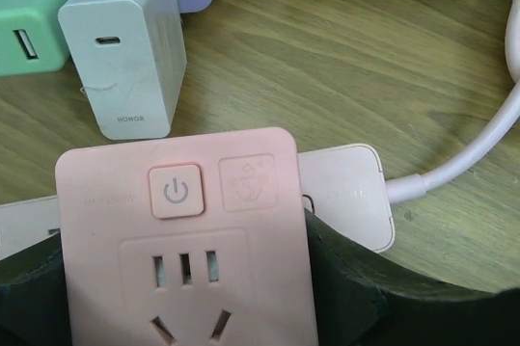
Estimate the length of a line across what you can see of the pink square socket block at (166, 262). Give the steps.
Real span ≈ 6.1 cm
Endpoints: (66, 273), (306, 247)
Span in the image = sqrt((306 - 66)^2 + (273 - 247)^2) = 241 px
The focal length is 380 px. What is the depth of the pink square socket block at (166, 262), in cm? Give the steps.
Depth = focal length * real span / span in the image = 380 * 6.1 / 241 = 9.6 cm
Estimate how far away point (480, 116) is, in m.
0.17
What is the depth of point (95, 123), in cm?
19.2
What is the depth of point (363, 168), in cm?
16.5
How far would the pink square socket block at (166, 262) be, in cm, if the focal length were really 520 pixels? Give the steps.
Depth = focal length * real span / span in the image = 520 * 6.1 / 241 = 13.2 cm
